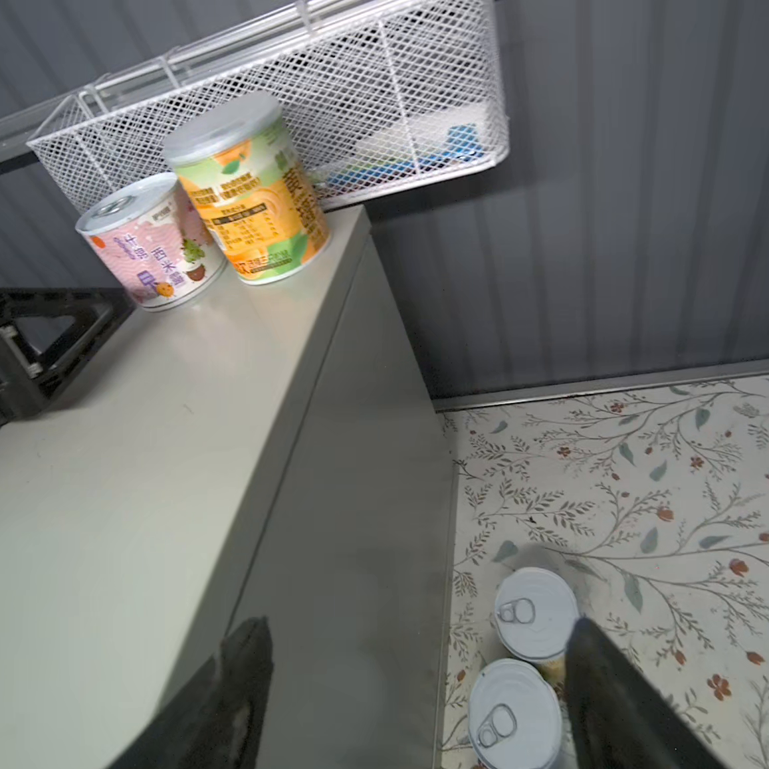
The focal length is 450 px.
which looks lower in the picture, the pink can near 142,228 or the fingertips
The fingertips are lower in the picture.
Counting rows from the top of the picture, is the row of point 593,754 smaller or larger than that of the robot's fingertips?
The row number is larger for point 593,754.
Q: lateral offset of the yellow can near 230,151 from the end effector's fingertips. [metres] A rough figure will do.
Looks like 0.10 metres to the left.
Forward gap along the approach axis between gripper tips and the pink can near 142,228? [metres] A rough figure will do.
Something like 0.25 metres.
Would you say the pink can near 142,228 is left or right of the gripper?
From what I can see, left.
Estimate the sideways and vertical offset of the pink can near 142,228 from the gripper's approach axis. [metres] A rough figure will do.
It's 0.18 metres to the left and 0.04 metres up in the gripper's frame.
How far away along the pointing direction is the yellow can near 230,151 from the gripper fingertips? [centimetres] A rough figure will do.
The yellow can near 230,151: 22 centimetres.
